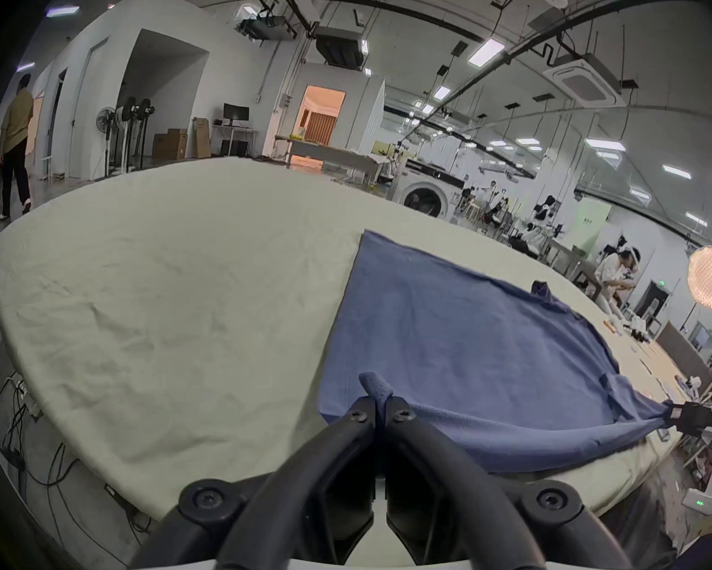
Operator: For this image, is the camera closer to the point at (270, 310) or not, when compared with the point at (287, 430)? Return a boolean.
Robot: false
Operator: Give me the range from the camera to the point at (410, 121). Measure in cm.
Robot: 701.1 centimeters
Operator: What's the depth of the point at (380, 216) in this frame, in cm?
Robot: 70.3 centimeters
Operator: What's the depth of the point at (556, 301) in this frame, in cm?
Robot: 48.9 centimeters
Operator: How far does the camera sit from the point at (256, 191), in cm?
Robot: 59.4 centimeters
Operator: How far off is the point at (564, 167) from whoever took this picture, in cm?
Robot: 487.7 centimeters
